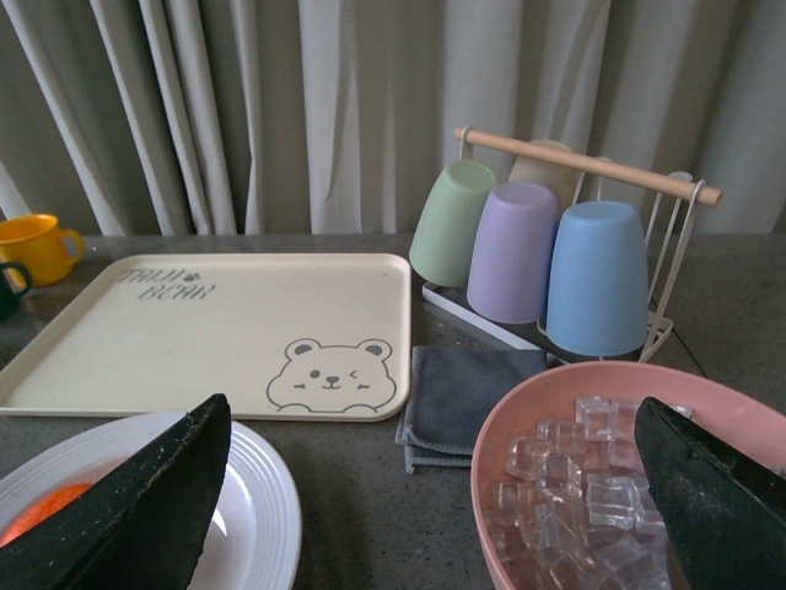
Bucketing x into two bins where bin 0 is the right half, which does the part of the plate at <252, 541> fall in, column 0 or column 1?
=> Column 1
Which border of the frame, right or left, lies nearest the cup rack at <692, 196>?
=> Right
